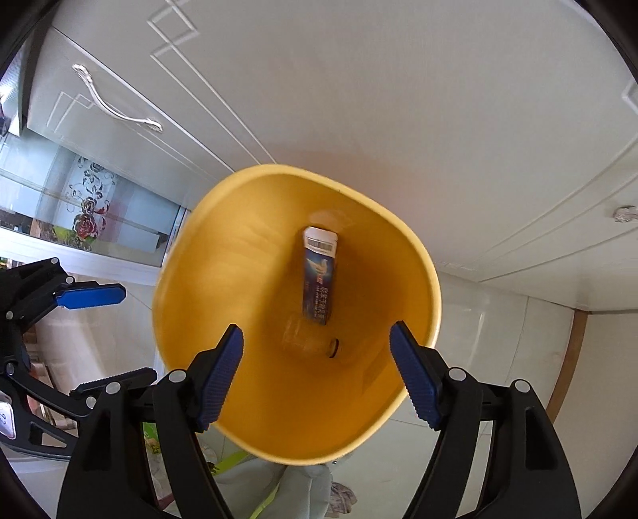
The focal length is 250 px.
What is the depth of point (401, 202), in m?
0.243
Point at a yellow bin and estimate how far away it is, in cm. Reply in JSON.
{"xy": [295, 406], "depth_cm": 22.3}
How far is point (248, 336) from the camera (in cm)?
31.6
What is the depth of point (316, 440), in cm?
15.4
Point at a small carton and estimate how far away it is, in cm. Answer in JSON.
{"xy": [319, 244], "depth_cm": 27.6}
